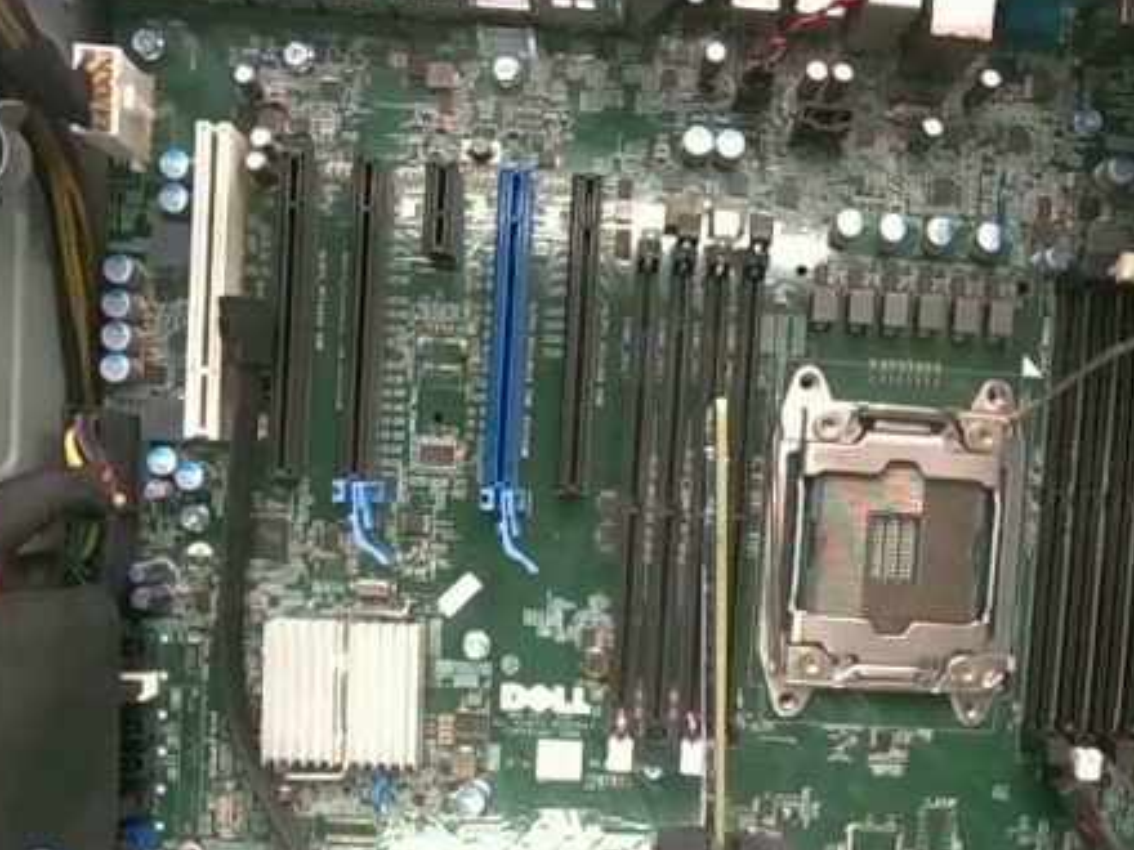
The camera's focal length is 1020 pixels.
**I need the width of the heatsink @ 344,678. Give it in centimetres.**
4.5

